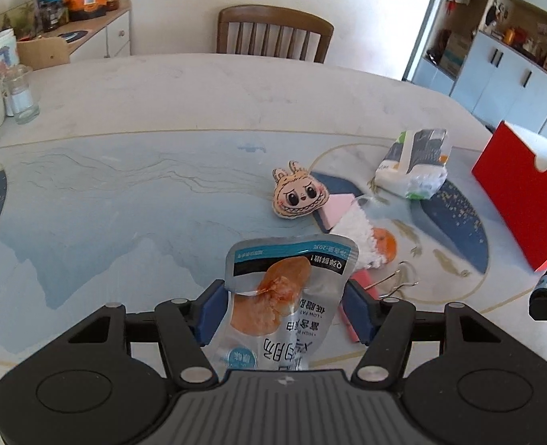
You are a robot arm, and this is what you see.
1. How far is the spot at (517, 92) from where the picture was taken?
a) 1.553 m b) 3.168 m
a
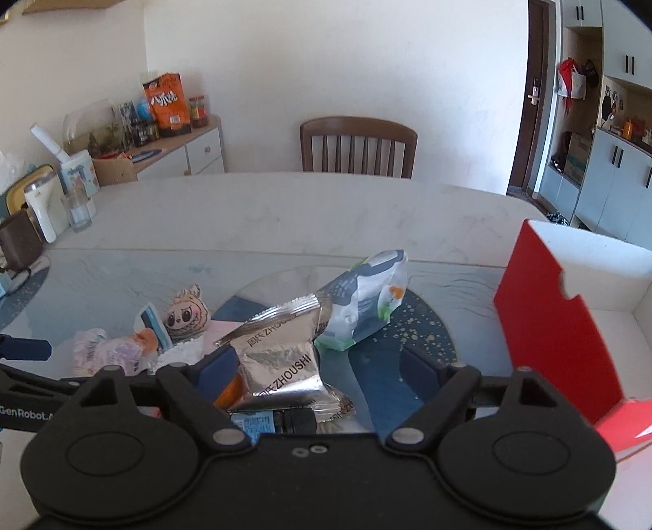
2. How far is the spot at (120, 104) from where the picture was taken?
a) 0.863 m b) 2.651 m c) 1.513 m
a
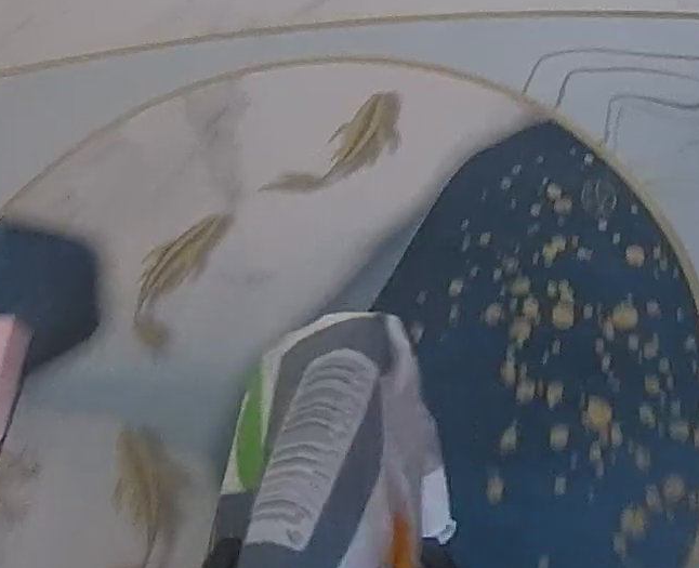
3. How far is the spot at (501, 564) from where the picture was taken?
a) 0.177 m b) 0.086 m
a
